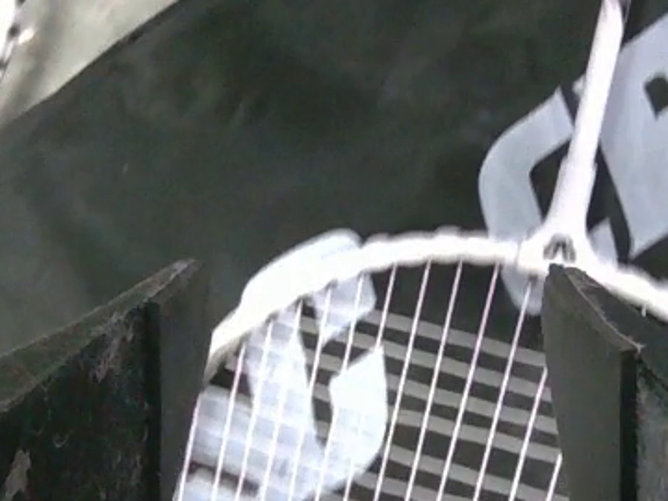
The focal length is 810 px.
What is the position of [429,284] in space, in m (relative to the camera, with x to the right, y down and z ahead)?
(0.028, 0.010, 0.236)

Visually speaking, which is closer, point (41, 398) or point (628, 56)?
point (41, 398)

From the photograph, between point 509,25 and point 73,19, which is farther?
point 73,19

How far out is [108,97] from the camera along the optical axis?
254 mm

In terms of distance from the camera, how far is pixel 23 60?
0.27 m

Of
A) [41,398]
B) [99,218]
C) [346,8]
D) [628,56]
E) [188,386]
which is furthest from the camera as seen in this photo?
[99,218]

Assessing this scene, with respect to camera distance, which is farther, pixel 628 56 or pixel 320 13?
pixel 320 13

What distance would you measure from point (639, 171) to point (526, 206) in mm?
33

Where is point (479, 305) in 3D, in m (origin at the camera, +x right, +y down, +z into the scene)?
(0.042, 0.016, 0.232)

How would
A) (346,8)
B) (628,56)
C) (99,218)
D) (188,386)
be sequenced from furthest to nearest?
(99,218), (346,8), (628,56), (188,386)

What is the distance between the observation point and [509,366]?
231 mm

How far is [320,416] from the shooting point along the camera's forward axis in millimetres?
248

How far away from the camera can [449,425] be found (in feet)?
0.78

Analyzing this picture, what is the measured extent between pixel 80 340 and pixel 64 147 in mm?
167

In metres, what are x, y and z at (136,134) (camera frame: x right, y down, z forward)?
(-0.060, -0.036, 0.253)

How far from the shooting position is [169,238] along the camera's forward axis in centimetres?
25.4

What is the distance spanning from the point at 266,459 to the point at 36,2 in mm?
162

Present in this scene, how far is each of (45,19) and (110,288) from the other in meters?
0.09

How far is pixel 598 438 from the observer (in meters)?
0.11

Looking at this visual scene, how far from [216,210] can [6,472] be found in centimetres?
17.4

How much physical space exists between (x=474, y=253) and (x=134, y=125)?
0.366 feet

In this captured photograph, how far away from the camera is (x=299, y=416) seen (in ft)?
0.82

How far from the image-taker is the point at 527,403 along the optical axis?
0.23 metres
